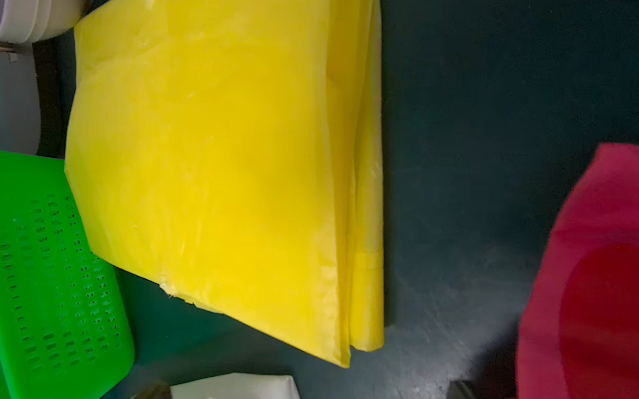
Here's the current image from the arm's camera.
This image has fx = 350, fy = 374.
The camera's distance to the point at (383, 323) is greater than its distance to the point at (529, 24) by 0.042 metres.
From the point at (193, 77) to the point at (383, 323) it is 0.157 metres.
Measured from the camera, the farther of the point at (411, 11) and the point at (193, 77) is the point at (193, 77).
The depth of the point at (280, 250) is 0.170 metres.
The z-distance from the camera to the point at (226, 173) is 0.184 metres.
